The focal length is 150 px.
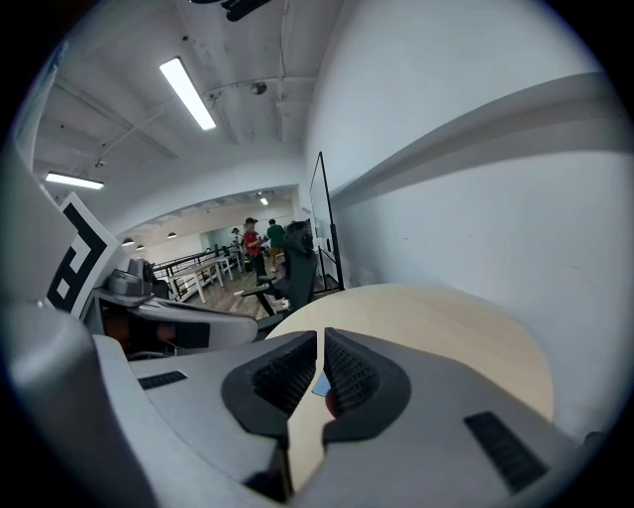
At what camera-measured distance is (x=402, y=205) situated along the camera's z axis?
96.6 cm

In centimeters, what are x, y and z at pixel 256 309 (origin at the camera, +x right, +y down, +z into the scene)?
(-109.5, 93.5, 238.6)

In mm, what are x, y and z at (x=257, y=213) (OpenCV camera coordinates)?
(-2175, -1419, 4888)

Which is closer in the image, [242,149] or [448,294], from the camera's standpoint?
[448,294]

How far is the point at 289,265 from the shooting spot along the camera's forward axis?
1.399 metres

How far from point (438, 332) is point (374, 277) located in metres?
1.133

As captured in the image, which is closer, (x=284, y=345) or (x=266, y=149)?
(x=284, y=345)

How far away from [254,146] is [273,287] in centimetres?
310.7

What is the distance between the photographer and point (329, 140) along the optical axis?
5.202ft

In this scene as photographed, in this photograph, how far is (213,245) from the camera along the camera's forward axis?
473.9 centimetres

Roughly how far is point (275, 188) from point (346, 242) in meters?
2.054

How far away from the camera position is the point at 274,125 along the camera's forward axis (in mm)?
2507

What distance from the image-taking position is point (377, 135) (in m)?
0.811

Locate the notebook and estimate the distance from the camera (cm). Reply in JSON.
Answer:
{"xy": [322, 384], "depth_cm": 34.1}

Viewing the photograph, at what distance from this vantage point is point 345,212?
6.417 feet

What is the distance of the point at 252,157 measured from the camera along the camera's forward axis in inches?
108.89

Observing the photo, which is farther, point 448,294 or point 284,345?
point 448,294

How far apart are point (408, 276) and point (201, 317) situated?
4.061 ft
